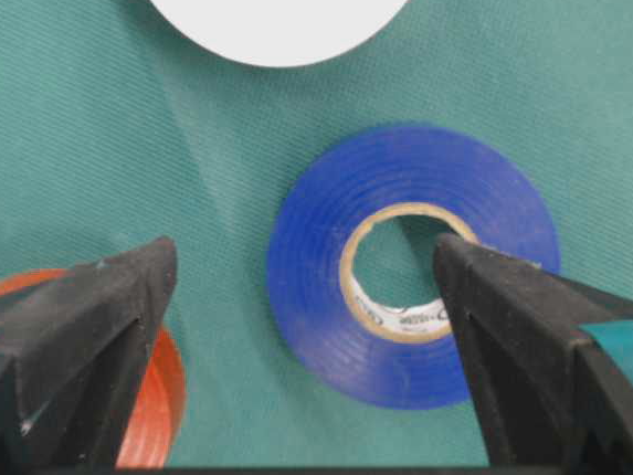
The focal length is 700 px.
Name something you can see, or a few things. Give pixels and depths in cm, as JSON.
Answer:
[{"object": "green worktop", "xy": [85, 123], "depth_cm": 19.2}, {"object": "blue tape", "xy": [414, 264], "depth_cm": 19.7}, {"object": "red tape", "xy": [156, 392], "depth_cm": 18.9}]

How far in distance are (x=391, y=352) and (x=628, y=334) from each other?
0.090 metres

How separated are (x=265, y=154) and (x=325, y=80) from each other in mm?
26

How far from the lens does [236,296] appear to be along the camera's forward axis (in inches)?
7.94

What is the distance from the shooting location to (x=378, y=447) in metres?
0.210

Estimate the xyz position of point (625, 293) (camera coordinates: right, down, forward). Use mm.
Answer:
(86, 16, 199)

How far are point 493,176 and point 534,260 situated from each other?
2.4 centimetres

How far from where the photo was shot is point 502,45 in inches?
7.30

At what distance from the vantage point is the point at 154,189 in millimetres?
196

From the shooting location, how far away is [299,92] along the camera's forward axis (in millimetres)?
189

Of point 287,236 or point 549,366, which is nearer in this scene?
point 549,366

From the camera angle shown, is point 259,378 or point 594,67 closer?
point 594,67

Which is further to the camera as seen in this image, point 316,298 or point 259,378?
point 259,378

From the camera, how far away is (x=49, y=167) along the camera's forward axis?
0.640 ft

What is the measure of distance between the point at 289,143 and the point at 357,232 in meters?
0.033

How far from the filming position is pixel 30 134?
193mm

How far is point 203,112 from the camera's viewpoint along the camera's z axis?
0.626 feet

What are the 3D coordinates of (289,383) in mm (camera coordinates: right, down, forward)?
(-8, 43, 207)
